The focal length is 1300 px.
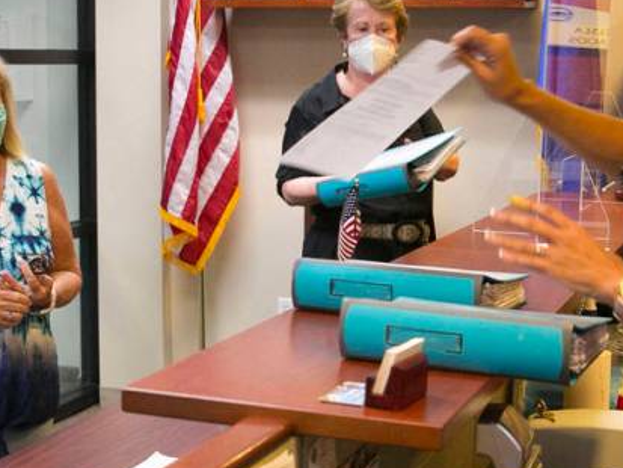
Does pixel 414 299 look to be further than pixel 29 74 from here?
No

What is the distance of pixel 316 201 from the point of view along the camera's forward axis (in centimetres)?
379

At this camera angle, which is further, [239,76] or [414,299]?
[239,76]

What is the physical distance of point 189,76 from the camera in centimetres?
547

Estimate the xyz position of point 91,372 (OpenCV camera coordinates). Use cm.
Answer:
(-101, 63, 595)

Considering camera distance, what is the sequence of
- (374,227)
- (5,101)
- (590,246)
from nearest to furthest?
(590,246), (5,101), (374,227)

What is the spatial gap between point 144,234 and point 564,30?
7.17 feet

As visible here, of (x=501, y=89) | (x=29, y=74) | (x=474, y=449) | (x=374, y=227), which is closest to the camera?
(x=501, y=89)

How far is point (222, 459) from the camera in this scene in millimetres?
1291

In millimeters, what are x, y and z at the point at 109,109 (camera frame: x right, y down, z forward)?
(-895, -550, 5790)

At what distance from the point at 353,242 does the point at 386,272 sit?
1.55 meters

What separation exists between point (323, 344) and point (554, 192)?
2.18 metres

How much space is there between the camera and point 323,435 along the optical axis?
4.84 feet

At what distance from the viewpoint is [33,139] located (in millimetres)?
5575

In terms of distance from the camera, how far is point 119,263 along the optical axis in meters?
5.87

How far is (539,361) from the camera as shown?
166 centimetres

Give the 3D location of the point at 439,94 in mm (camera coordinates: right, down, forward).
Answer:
(173, -188, 1765)

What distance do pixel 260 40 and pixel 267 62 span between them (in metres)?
0.10

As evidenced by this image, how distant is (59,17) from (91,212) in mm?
867

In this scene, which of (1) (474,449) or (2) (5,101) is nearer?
(1) (474,449)

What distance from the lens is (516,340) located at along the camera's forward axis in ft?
5.47

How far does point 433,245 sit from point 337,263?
735mm

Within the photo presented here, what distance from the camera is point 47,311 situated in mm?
3051
